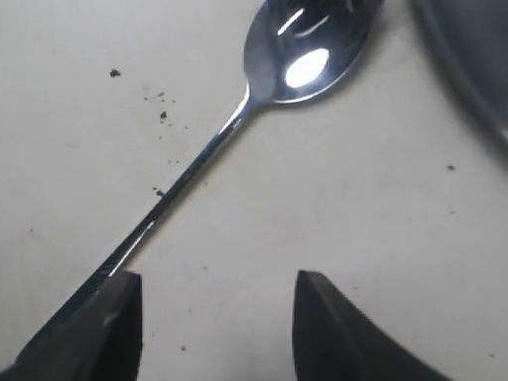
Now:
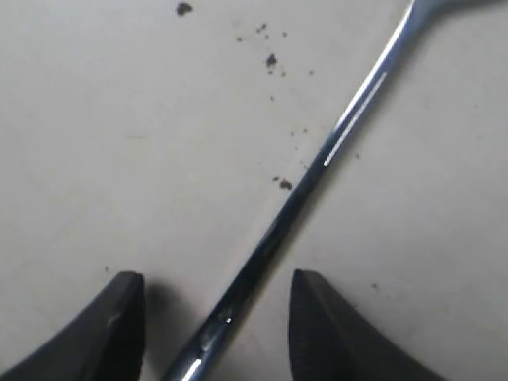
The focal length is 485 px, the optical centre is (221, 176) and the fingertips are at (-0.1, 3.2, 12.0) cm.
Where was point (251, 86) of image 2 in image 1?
[148, 128]
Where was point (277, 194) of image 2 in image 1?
[154, 198]
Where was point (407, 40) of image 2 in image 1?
[243, 119]
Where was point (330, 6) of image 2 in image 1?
[203, 90]
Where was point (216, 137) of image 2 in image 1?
[121, 156]
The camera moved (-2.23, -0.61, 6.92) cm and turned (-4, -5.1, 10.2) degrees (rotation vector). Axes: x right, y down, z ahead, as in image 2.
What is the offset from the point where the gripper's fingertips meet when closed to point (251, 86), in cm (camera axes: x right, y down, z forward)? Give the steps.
Match in image 1: (148, 128)
Lens distortion: small
With the camera's turn undone = (148, 128) rotated by (4, 5.1, -10.2) degrees = (181, 104)
Disparity in x = 181 − 251 = -70 px
Pixels from centre = 181 − 221 = -40 px
Depth = (focal length × move right − pixels from centre × move ahead) ÷ disparity = (485 × (-2.23) − (-40) × 6.92) ÷ (-70) = (-1081.55 − (-276.8)) ÷ (-70) = -804.75 ÷ (-70) = 11.5 cm
Right of the camera = (x − centre x) × depth ÷ focal length = (251 − 221) × 11.5 ÷ 485 = 0.7 cm
Down from the camera = (y − centre y) × depth ÷ focal length = (86 − 176) × 11.5 ÷ 485 = -2.1 cm
Offset = (right, down, depth) − fingertips = (0.7, -2.1, 11.5) − (-0.1, 3.2, 12.0) = (0.8, -5.3, -0.5) cm
Between the fingers? no
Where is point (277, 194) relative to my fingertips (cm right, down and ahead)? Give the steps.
Match in image 1: (154, 198)
Lens distortion: small
With the camera's turn undone = (154, 198) rotated by (4, 5.1, -10.2) degrees = (199, 172)
Disparity in x = 199 − 277 = -78 px
Pixels from centre = 199 − 221 = -22 px
Depth = (focal length × move right − pixels from centre × move ahead) ÷ disparity = (485 × (-2.23) − (-22) × 6.92) ÷ (-78) = (-1081.55 − (-152.24)) ÷ (-78) = -929.31 ÷ (-78) = 11.9 cm
Right of the camera = (x − centre x) × depth ÷ focal length = (277 − 221) × 11.9 ÷ 485 = 1.4 cm
Down from the camera = (y − centre y) × depth ÷ focal length = (194 − 176) × 11.9 ÷ 485 = 0.4 cm
Offset = (right, down, depth) − fingertips = (1.4, 0.4, 11.9) − (-0.1, 3.2, 12.0) = (1.5, -2.8, -0.1) cm
Between the fingers? no
